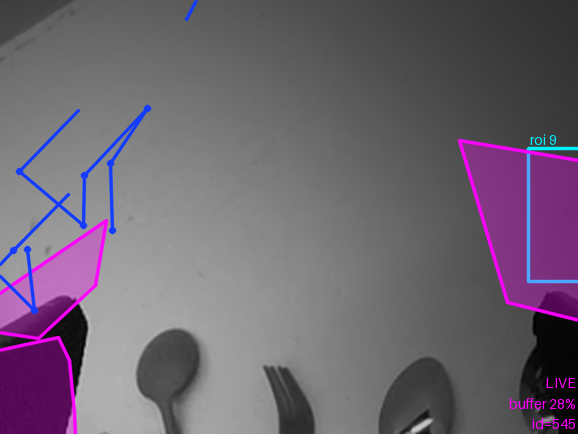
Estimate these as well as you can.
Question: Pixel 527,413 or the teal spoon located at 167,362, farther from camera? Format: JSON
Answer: {"result": "teal spoon located at 167,362"}

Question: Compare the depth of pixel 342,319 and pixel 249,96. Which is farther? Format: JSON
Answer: {"result": "pixel 249,96"}

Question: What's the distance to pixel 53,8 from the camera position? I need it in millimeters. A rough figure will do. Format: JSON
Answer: {"result_mm": 631}

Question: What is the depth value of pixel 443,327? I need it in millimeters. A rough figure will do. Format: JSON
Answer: {"result_mm": 394}

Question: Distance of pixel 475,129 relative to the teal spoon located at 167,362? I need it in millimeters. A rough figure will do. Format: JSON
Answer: {"result_mm": 224}

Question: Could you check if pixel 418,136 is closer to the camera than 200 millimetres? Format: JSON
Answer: {"result": false}

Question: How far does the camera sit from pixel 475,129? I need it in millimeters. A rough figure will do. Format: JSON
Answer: {"result_mm": 424}

